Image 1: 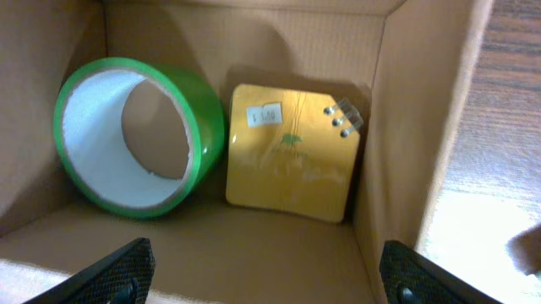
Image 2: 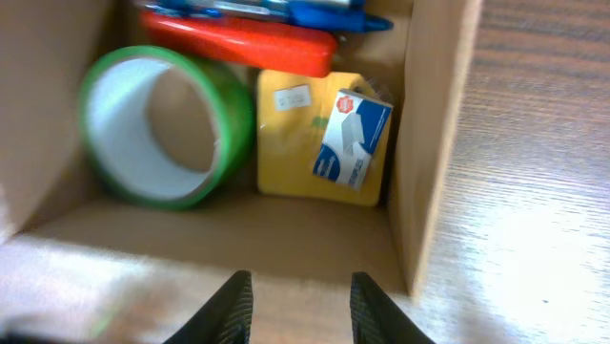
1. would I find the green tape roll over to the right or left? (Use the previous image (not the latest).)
left
